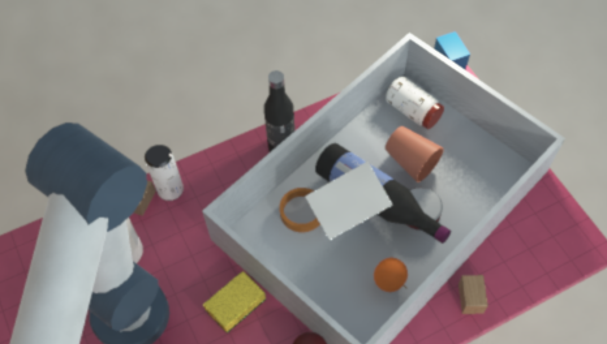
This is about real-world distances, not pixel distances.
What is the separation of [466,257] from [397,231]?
14.6 centimetres

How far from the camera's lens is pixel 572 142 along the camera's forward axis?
244.0 cm

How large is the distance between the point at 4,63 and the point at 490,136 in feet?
6.352

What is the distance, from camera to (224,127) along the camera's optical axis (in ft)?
8.208

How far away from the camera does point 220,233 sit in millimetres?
1310

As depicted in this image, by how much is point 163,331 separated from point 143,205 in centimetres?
26.9

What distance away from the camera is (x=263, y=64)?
2.650m

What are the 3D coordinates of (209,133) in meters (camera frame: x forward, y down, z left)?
(2.488, -0.134, 0.332)

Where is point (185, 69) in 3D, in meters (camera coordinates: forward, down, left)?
(2.642, -0.378, 0.437)

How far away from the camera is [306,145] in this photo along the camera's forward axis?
1.443 m

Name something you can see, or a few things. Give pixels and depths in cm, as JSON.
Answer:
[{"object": "box", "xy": [348, 201], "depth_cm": 129.8}, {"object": "block", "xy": [473, 295], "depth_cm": 128.0}]

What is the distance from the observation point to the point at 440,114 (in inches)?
59.52

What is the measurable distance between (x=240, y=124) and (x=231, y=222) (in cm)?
114.7

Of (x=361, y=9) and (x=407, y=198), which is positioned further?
(x=361, y=9)

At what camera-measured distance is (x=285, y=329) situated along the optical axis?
4.256 feet

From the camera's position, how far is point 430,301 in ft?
4.329
